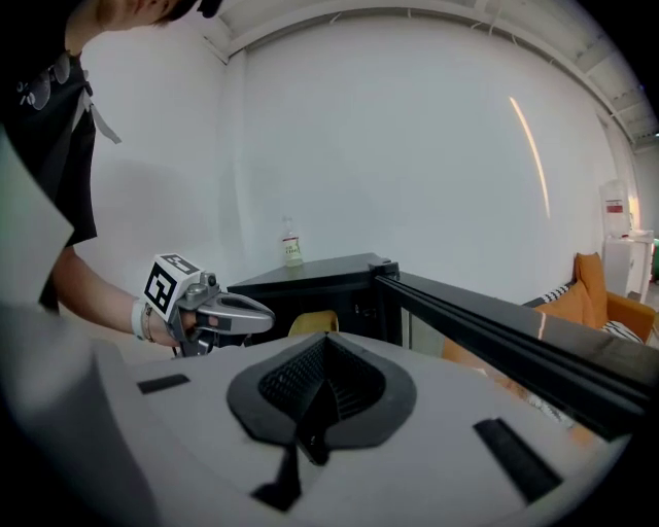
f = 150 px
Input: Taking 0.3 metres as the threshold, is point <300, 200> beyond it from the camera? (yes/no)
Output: Yes.
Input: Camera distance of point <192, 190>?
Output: ~0.543 metres.
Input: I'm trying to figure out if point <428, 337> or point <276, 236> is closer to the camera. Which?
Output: Point <428, 337>.
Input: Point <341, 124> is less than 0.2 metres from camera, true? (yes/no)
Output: No.
